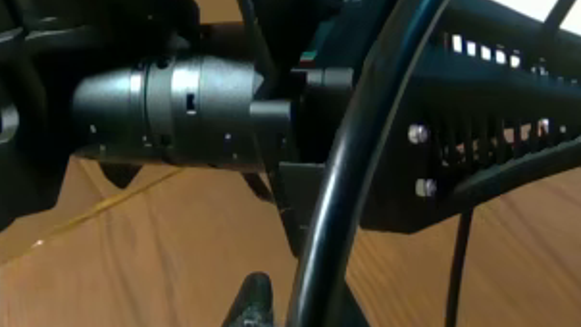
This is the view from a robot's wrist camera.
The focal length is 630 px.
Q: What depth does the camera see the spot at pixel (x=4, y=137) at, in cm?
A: Estimated at 21.5cm.
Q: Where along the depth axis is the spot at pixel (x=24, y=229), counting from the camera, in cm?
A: The depth is 101.4cm.
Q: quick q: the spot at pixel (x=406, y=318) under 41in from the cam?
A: Yes.
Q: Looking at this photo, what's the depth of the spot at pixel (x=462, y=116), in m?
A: Around 0.181m.
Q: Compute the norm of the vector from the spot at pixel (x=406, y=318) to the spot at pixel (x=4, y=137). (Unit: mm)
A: 560mm
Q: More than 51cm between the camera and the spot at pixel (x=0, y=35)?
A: No.
